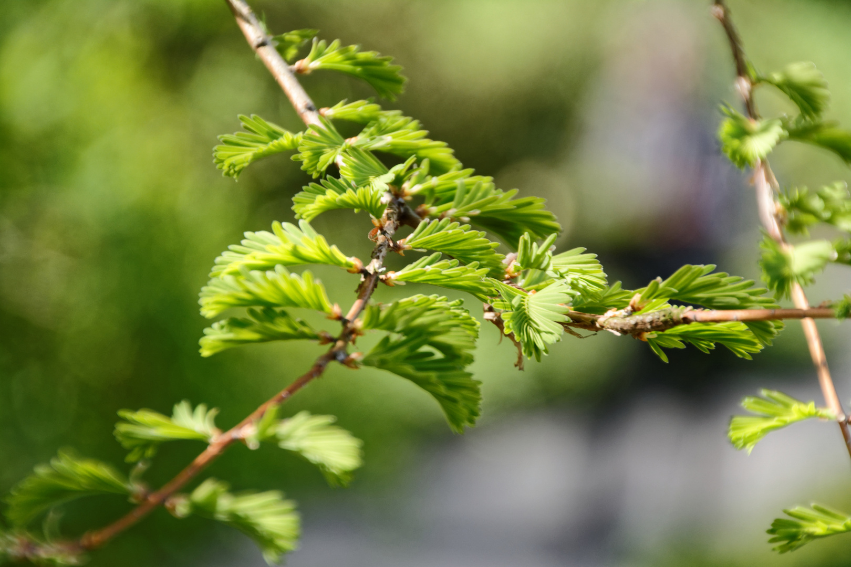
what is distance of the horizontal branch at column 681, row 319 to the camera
~150 mm
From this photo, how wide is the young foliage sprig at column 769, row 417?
~8 mm
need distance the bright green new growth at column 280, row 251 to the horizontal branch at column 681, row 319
~70 mm
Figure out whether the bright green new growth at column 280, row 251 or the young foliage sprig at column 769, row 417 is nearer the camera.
the bright green new growth
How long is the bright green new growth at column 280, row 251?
~24 mm
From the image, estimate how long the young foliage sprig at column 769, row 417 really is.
~20 mm
